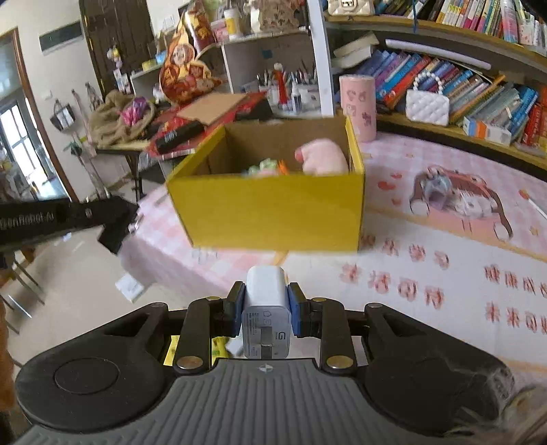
Tell me the distance from the viewpoint to the pink cylinder. Reply in plain English. Around 53.3 centimeters.
Locate the yellow cardboard box with one point. (270, 205)
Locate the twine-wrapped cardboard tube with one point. There isn't a twine-wrapped cardboard tube in this view.
